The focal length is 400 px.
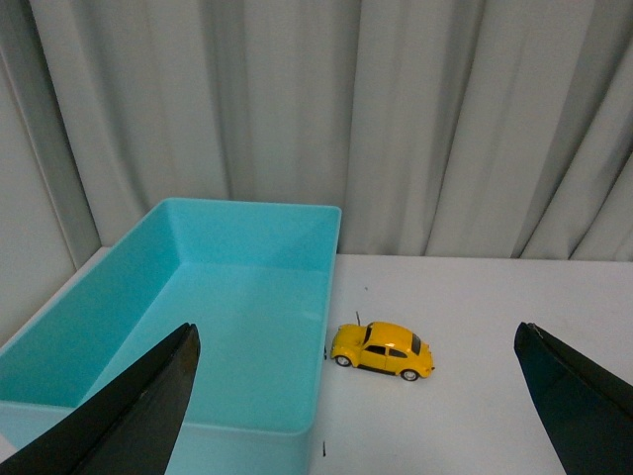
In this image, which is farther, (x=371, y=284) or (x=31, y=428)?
(x=371, y=284)

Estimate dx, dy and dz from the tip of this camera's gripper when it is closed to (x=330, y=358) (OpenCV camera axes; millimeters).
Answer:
(7, 104, 328)

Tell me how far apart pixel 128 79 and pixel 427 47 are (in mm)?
357

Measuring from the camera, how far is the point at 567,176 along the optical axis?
0.517m

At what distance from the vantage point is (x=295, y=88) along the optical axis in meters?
0.465

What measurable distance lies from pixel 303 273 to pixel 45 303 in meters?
0.341

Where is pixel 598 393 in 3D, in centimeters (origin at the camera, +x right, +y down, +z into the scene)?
(5.4, 2.9, 7.5)

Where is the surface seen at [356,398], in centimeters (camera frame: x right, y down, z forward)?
(4.0, 15.3, 38.8)

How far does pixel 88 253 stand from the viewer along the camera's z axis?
23.12 inches

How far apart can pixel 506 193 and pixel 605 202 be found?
14.8cm

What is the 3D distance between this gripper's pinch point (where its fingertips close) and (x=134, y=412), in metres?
0.053

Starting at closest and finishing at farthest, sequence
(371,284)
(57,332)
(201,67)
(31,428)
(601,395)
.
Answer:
(601,395)
(31,428)
(57,332)
(201,67)
(371,284)

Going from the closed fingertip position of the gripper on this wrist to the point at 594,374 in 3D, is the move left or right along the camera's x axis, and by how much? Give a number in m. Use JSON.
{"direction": "right", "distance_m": 0.047}

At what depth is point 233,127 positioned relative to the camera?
0.502m

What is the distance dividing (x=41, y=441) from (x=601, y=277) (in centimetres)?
68.6

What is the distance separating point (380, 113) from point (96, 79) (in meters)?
0.342

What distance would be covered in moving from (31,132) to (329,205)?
1.243 feet

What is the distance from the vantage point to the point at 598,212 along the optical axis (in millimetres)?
557

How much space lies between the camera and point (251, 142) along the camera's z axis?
0.507 meters

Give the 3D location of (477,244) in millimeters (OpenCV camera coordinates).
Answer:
(241, 2, 588)

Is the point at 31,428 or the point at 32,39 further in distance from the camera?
the point at 32,39

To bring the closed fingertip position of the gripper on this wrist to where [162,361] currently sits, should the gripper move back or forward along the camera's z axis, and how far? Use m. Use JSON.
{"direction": "back", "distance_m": 0.020}

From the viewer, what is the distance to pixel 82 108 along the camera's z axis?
0.489 meters

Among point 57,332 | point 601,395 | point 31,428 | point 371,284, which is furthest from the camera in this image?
point 371,284

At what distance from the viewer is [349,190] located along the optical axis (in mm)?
535

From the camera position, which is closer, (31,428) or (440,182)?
(31,428)

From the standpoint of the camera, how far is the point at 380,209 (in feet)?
1.823
